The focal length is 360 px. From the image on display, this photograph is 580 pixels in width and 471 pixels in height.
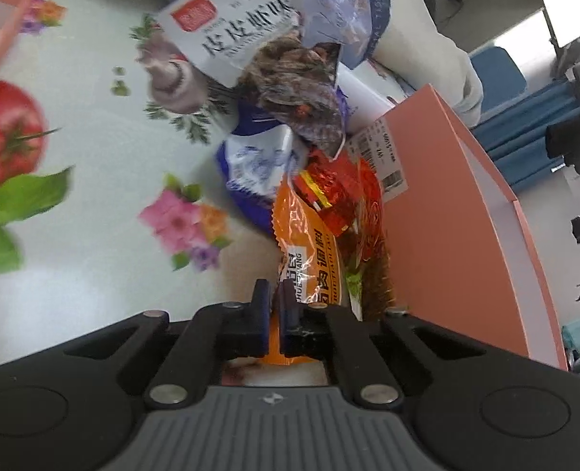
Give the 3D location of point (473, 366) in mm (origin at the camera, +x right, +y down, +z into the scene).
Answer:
(40, 30, 68)

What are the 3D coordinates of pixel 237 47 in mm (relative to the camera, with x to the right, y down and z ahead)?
(-39, -140, 238)

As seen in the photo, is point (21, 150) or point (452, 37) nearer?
point (21, 150)

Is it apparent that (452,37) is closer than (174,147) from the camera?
No

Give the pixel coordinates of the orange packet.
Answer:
(304, 258)

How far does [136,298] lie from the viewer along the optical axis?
0.154 metres

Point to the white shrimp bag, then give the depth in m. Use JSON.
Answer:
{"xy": [237, 25], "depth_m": 0.250}

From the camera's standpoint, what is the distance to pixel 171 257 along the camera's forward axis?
0.582ft

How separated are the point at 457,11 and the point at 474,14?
0.422 feet

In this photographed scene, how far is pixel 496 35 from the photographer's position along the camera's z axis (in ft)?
5.005

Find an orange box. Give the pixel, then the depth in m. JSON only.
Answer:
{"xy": [433, 239], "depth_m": 0.261}

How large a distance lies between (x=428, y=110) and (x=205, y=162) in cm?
20.5

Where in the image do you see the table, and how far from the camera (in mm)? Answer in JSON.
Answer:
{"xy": [85, 287], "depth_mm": 137}

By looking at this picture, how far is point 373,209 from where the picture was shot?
0.827 ft

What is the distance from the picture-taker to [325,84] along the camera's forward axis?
9.06 inches

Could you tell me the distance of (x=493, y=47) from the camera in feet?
5.095

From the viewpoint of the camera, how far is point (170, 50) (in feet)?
0.765

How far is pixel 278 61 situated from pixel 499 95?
1.833 metres

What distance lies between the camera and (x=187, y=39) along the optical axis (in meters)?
0.239

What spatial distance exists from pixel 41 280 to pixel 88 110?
0.101 m

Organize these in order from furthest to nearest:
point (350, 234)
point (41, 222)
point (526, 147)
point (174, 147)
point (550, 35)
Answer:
point (526, 147) > point (550, 35) > point (350, 234) > point (174, 147) > point (41, 222)
